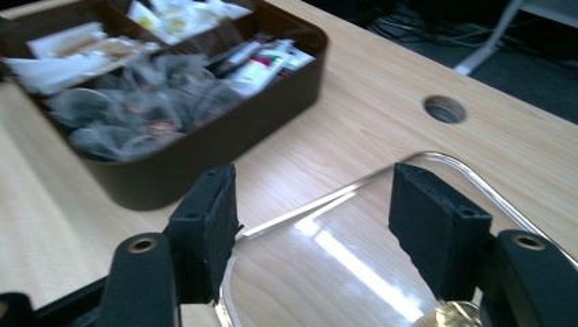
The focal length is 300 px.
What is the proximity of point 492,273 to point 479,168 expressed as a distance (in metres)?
0.264

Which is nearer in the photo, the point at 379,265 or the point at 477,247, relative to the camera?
the point at 477,247

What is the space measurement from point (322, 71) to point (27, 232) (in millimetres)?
286

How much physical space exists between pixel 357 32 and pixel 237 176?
0.311m

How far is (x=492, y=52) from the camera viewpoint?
1.616 metres

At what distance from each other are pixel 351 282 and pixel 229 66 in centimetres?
22.1

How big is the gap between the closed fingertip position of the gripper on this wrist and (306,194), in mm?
148

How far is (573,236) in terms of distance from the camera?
24.7 cm

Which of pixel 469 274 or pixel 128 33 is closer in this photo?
pixel 469 274

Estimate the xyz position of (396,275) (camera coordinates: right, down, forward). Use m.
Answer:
(0.079, 0.083, 0.218)

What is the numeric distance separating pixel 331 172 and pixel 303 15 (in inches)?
12.05

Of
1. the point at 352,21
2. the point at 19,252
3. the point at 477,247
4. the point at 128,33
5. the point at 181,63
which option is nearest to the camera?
the point at 477,247

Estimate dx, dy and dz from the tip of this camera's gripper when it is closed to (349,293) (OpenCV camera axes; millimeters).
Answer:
(34, 85, 96)

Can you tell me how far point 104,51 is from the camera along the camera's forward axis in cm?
28.5

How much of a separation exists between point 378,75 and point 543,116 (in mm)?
193

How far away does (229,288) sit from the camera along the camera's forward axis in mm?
206

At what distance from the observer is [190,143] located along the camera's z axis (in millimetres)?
216

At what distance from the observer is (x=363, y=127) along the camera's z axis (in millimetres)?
314

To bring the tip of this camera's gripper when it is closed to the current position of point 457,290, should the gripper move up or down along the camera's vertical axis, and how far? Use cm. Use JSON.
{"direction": "down", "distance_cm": 2.5}

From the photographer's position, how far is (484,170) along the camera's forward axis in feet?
0.937

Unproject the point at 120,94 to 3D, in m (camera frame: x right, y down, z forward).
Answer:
(-0.144, -0.059, 0.253)

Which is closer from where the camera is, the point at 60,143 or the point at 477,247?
the point at 477,247

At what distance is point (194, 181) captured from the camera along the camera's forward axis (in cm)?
24.6

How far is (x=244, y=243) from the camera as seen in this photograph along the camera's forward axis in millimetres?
227

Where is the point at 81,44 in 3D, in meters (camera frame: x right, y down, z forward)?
(-0.223, -0.128, 0.317)

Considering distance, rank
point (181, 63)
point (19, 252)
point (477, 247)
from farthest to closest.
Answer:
point (181, 63) > point (19, 252) > point (477, 247)

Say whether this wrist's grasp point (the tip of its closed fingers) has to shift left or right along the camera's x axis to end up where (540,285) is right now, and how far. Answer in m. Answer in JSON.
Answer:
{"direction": "right", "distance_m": 0.036}
